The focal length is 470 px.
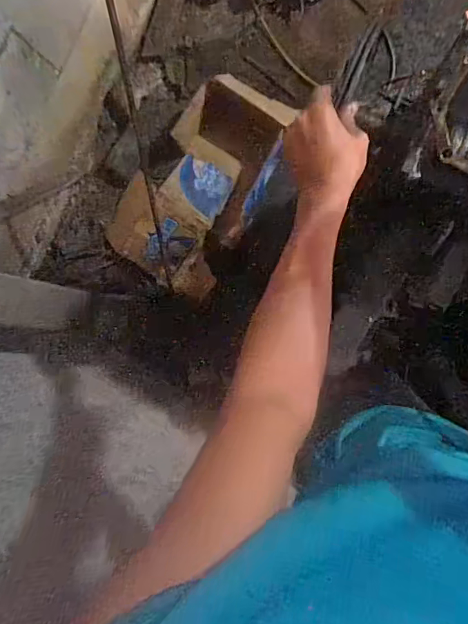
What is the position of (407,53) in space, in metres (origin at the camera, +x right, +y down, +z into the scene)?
(0.473, -0.704, 1.291)

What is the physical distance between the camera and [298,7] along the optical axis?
126.9 centimetres

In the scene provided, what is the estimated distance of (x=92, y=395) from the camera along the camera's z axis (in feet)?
3.85

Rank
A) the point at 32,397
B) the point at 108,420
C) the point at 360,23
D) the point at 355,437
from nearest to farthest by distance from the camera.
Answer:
the point at 355,437
the point at 32,397
the point at 108,420
the point at 360,23

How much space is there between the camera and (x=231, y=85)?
123.4 centimetres

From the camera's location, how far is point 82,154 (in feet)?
4.55

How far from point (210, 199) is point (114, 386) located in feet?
1.97

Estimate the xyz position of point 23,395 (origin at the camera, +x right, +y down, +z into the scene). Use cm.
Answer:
(-43.0, 17.1, 97.0)

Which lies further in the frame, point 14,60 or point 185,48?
point 185,48

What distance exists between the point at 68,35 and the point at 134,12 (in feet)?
0.85

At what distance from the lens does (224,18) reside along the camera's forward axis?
4.449 ft

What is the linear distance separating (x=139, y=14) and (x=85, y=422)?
42.72 inches

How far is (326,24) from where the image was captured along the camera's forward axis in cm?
130.8

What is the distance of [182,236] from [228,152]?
0.901 feet

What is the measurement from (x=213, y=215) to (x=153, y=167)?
8.66 inches

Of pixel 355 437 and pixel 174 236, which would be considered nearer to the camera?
pixel 355 437

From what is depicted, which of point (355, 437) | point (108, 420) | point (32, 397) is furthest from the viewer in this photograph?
point (108, 420)

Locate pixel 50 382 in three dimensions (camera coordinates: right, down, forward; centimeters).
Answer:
(-41.8, 16.1, 107.8)

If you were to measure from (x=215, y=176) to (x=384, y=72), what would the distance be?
1.797 feet

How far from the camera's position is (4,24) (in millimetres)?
946

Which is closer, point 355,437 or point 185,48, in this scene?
point 355,437

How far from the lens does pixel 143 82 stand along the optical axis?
1.36 m

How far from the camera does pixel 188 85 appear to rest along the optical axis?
1.40 meters
